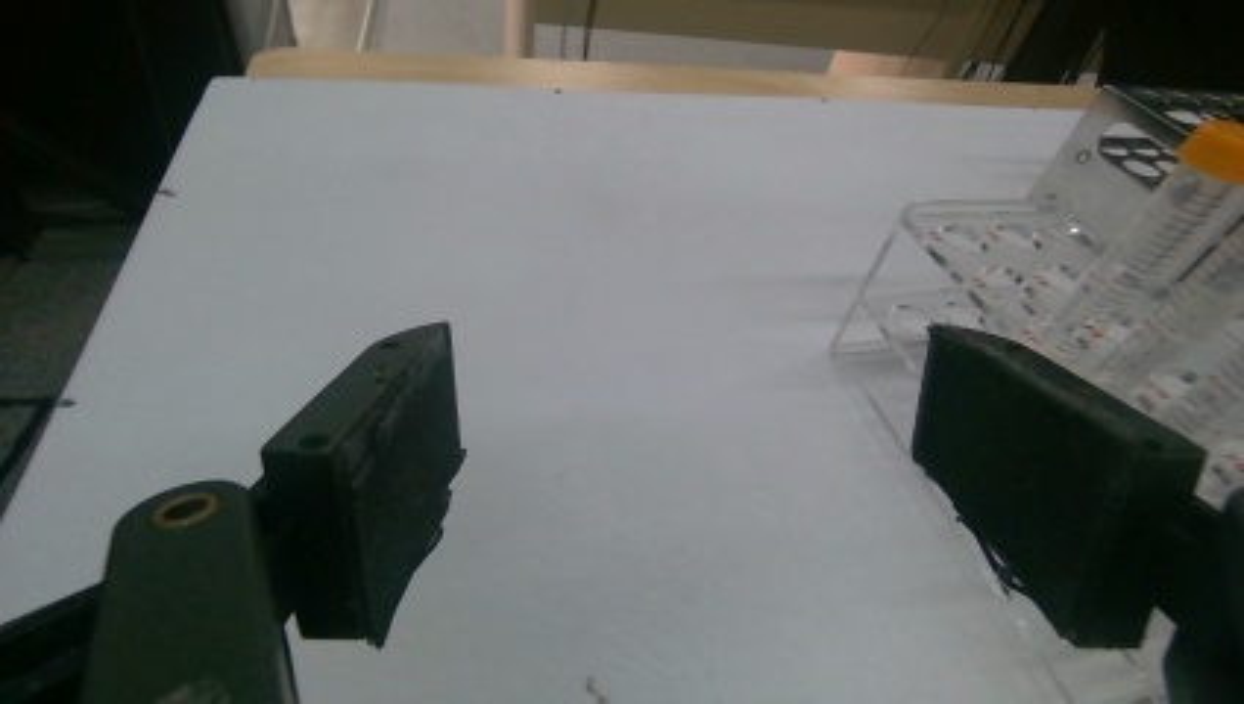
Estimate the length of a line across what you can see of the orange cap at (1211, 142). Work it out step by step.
Physical size ≈ 1.5 cm
Opposite edges: (1211, 121), (1211, 174)
Size in pixels = 174 - 121 = 53 px
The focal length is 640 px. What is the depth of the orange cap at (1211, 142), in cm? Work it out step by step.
Distance from the camera = focal length * physical size / size in pixels = 640 * 1.5 / 53 = 18.1 cm
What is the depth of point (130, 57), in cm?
105.7
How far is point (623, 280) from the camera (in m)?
0.288
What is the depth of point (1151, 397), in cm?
17.4
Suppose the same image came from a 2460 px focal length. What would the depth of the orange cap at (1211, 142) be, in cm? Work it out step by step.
Distance from the camera = focal length * physical size / size in pixels = 2460 * 1.5 / 53 = 69.6 cm
